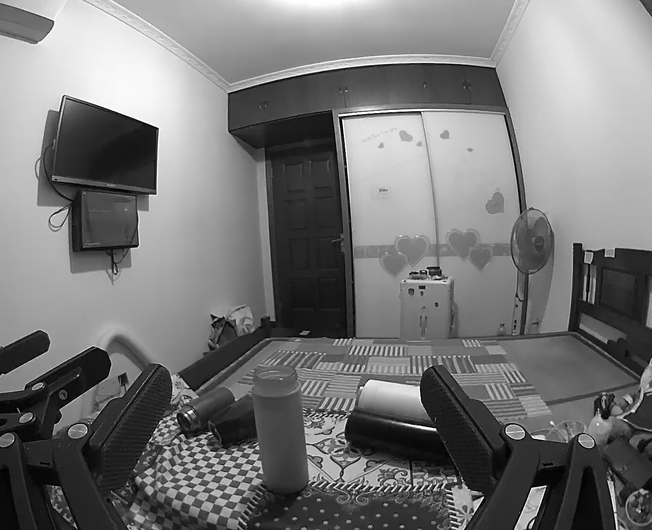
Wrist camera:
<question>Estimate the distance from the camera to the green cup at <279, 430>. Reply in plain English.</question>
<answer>The green cup at <279, 430> has a depth from the camera of 0.31 metres.</answer>
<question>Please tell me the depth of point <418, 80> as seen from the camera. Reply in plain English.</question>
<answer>The depth of point <418, 80> is 2.12 metres.</answer>
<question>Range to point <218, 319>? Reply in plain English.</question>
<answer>Point <218, 319> appears at a camera distance of 2.13 metres.</answer>
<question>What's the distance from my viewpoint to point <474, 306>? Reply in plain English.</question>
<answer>The picture puts point <474, 306> at a depth of 2.19 metres.</answer>
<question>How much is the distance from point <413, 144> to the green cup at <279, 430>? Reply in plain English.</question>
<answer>The real-world distance between point <413, 144> and the green cup at <279, 430> is approximately 2.38 metres.</answer>
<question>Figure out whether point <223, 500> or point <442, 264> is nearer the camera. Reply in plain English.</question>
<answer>Of point <442, 264> and point <223, 500>, the camera is closer to point <223, 500>.</answer>
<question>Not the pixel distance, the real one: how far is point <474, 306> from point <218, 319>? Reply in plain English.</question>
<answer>The distance separating point <474, 306> and point <218, 319> is roughly 2.02 metres.</answer>
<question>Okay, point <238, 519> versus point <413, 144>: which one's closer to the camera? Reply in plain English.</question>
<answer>In the comparison between point <238, 519> and point <413, 144>, the closer to the camera is point <238, 519>.</answer>
